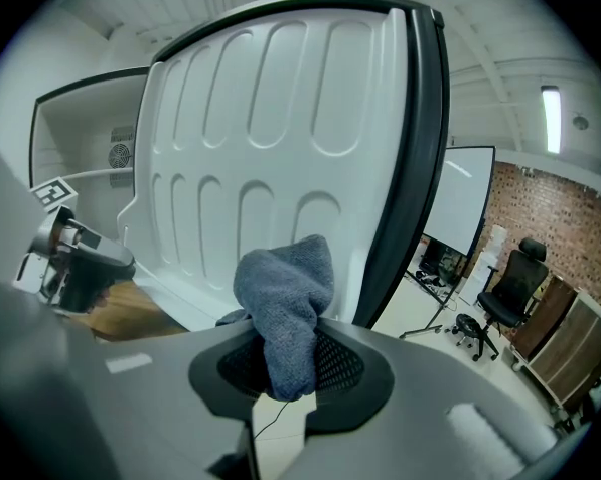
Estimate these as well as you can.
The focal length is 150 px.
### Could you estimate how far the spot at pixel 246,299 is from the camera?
0.086 meters

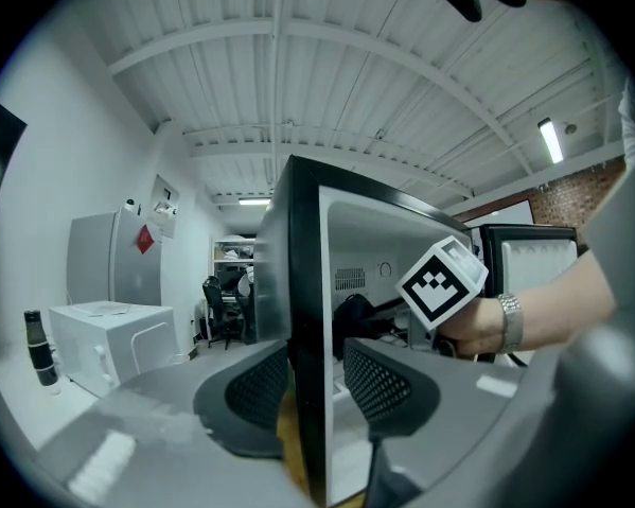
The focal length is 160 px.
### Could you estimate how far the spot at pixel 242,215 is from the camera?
3.691 meters

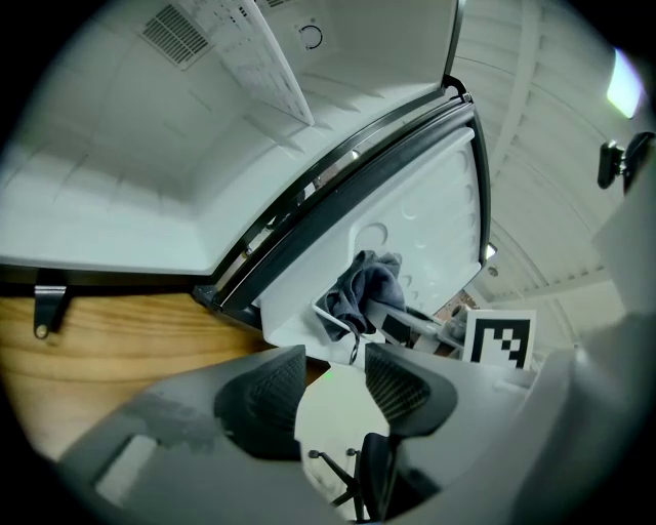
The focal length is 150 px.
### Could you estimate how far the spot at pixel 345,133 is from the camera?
0.135 meters

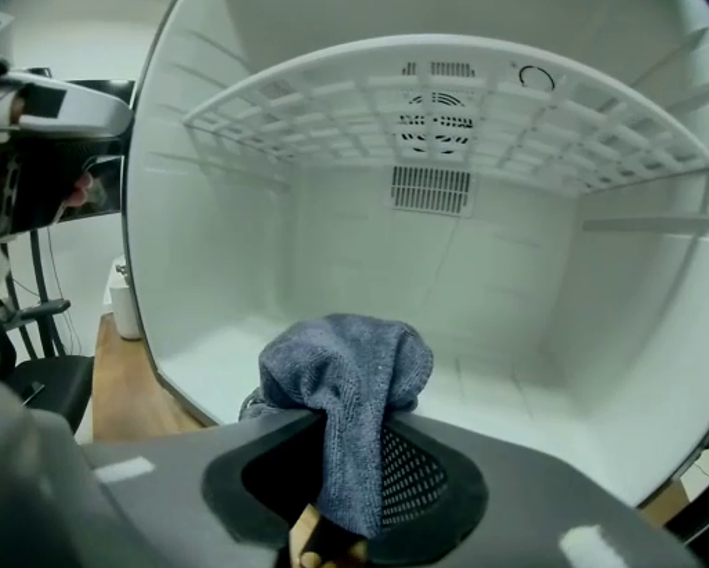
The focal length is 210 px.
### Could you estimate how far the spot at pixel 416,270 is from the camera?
0.253 meters

